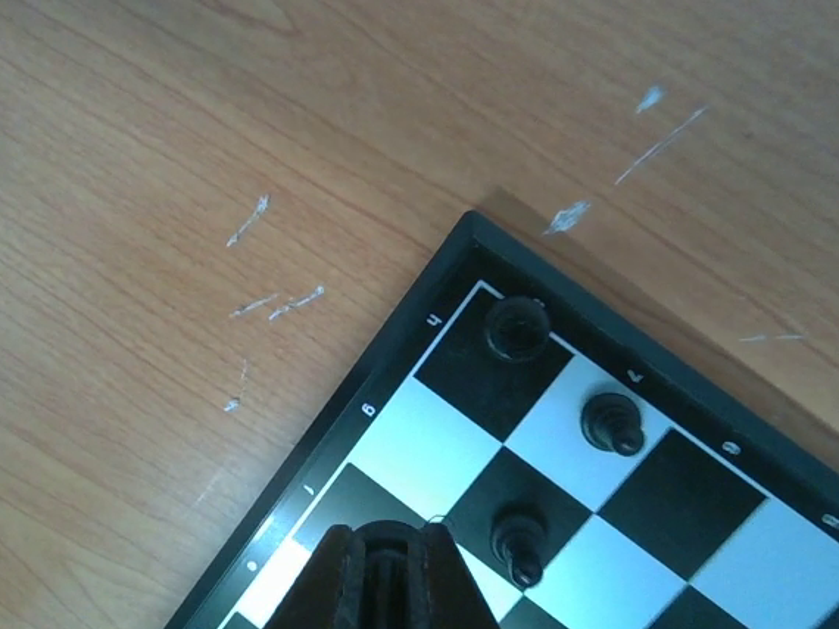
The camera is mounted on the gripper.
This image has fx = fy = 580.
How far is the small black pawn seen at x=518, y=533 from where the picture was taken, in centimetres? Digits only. 15.5
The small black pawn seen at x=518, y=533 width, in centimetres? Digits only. 1.3
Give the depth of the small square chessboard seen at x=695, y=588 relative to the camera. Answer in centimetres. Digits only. 15.6
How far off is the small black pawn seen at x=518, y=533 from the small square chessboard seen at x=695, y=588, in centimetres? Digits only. 5.2
